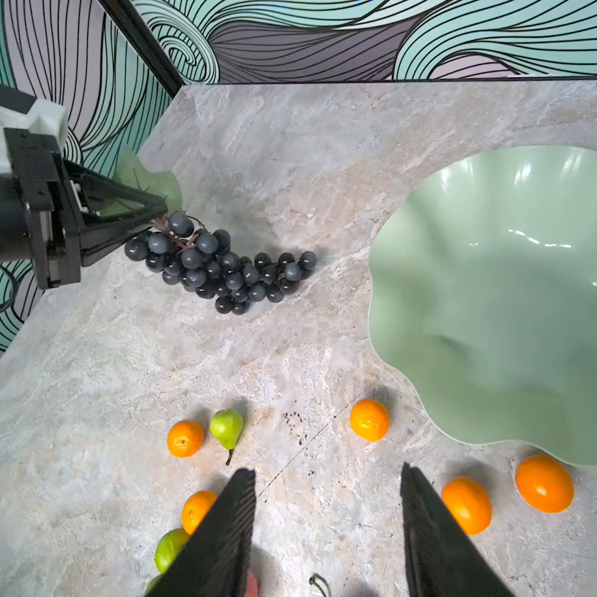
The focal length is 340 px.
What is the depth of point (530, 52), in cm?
39.0
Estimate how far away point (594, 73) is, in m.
0.379
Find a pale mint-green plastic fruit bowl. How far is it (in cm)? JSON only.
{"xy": [555, 309], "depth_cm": 27.9}
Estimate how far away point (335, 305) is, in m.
0.349
